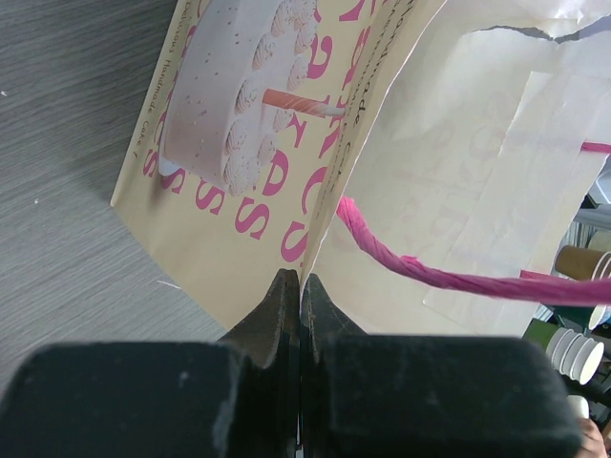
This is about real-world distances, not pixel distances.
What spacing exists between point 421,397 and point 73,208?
314 mm

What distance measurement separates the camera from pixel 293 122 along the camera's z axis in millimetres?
153

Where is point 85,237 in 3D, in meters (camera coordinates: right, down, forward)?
(-0.174, 0.005, 0.292)

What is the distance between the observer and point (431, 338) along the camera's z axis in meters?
0.04

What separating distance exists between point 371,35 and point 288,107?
0.139ft

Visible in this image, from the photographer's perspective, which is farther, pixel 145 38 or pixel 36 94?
pixel 145 38

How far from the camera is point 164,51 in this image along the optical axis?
27.3 centimetres

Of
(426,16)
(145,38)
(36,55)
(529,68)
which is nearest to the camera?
(426,16)

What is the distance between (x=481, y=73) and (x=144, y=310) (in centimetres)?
32.5

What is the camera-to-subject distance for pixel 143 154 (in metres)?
0.25

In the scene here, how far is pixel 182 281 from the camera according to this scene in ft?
0.63

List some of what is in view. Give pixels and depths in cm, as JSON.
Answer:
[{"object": "paper bag", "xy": [239, 153], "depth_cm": 16.9}]

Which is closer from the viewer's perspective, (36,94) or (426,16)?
(426,16)

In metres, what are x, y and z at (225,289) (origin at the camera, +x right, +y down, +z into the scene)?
(-0.036, 0.026, 0.166)

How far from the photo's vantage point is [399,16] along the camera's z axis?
12.0cm

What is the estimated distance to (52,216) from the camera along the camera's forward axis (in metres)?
0.28

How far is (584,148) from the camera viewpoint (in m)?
0.22

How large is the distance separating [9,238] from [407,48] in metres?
0.29
